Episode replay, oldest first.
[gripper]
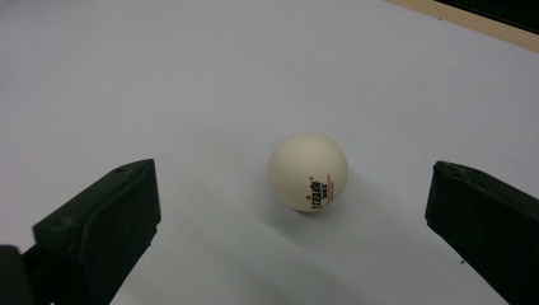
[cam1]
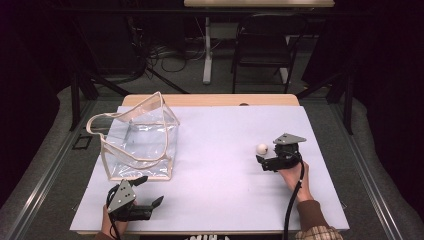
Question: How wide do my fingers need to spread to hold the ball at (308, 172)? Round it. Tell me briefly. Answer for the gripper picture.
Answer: Close to 4 cm.

